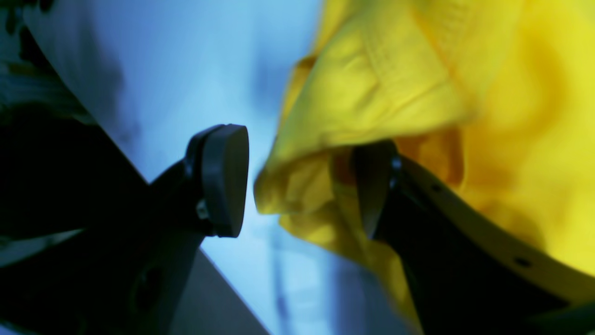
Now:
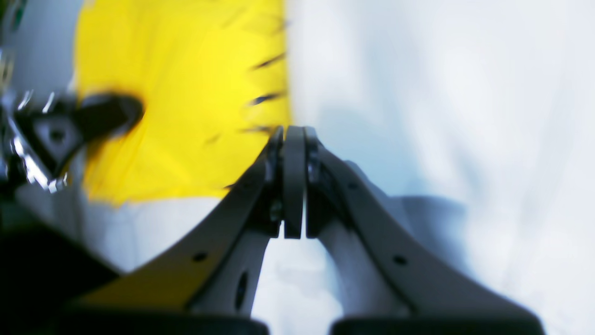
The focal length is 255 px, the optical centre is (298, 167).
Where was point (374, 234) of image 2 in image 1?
on the gripper
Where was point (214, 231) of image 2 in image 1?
on the gripper
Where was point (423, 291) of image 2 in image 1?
on the gripper
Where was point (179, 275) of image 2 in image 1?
on the gripper
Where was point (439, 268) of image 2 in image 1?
on the gripper
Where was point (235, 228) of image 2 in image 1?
on the gripper
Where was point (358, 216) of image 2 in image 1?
on the gripper
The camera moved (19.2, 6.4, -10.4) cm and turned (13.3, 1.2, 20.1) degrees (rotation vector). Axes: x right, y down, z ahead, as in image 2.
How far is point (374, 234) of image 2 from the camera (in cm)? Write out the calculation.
Same point in image 1: it moves with the camera, so can't triangulate
Estimated depth ≈ 6.5 cm
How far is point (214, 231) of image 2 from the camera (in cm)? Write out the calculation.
Same point in image 1: it moves with the camera, so can't triangulate
Estimated depth ≈ 6.6 cm
